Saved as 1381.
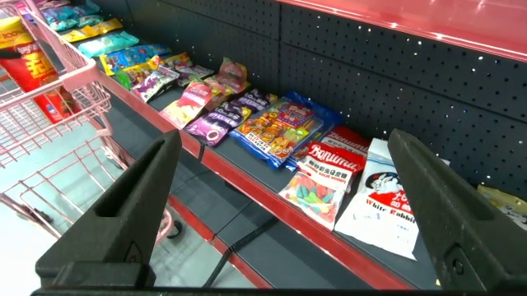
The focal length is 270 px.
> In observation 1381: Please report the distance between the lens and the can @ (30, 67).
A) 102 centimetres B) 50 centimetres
B) 50 centimetres
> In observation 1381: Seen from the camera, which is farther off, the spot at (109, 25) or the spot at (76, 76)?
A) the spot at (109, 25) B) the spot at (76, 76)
A) the spot at (109, 25)
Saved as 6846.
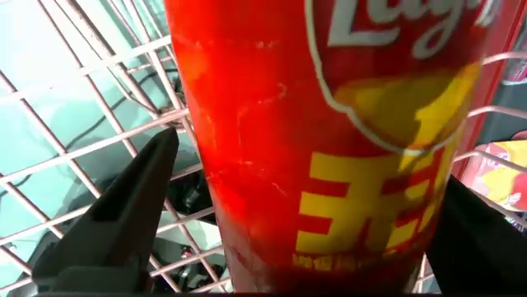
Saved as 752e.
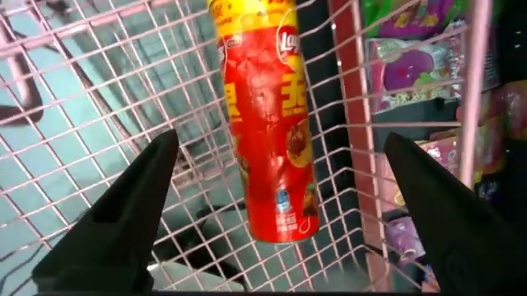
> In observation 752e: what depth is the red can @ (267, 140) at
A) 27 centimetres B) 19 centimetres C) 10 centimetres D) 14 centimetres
B) 19 centimetres
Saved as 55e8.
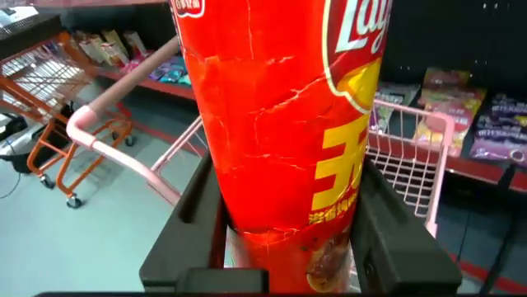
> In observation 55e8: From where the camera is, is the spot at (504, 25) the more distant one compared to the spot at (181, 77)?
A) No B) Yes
A) No
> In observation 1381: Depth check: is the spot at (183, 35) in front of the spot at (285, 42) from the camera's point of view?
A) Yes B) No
B) No
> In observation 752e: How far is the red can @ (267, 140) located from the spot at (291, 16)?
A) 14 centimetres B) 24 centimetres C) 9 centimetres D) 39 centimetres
C) 9 centimetres
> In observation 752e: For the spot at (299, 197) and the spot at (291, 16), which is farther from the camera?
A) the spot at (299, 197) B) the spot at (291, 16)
A) the spot at (299, 197)
